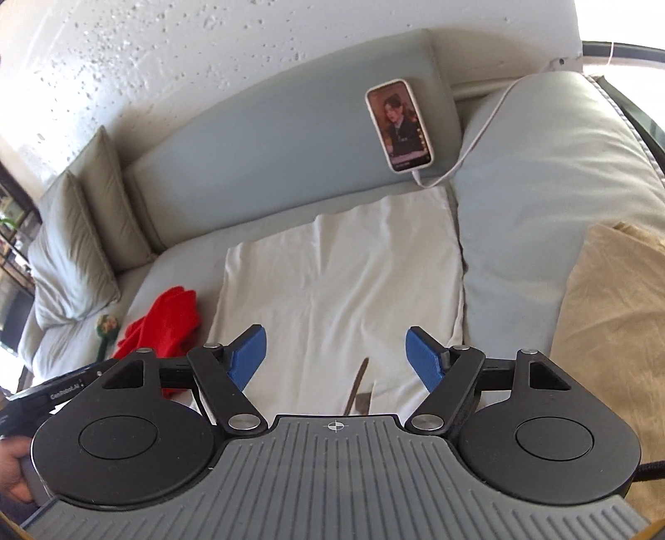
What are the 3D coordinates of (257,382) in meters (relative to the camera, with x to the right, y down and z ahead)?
(-0.111, 0.159, 0.381)

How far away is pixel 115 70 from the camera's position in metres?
0.554

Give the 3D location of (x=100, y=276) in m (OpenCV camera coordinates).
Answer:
(-0.726, 0.039, 0.731)

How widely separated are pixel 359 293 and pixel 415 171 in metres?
0.240

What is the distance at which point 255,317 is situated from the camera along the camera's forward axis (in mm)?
465

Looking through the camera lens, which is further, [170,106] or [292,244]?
[170,106]

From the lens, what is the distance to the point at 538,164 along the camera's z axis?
1.048 feet

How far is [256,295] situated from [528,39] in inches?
28.44

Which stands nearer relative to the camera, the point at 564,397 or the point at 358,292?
the point at 564,397

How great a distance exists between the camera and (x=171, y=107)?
665mm

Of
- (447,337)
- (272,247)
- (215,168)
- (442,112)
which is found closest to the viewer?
(447,337)

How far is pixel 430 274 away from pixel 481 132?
249 millimetres

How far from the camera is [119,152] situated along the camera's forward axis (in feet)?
2.627

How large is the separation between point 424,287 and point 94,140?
96.7 cm

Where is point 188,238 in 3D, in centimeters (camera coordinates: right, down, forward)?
(-42.7, -7.0, 79.3)

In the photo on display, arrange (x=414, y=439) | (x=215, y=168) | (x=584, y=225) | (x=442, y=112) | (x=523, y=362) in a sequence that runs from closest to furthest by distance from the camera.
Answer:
(x=414, y=439)
(x=523, y=362)
(x=584, y=225)
(x=442, y=112)
(x=215, y=168)

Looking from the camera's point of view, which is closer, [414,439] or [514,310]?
[414,439]

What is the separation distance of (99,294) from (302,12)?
93.6 cm

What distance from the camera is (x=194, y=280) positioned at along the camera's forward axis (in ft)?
2.023

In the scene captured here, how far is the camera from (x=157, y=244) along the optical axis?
0.847 m

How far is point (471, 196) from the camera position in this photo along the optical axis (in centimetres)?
41.3

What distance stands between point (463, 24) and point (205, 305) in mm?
736

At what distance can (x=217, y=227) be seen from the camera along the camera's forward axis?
0.732 meters
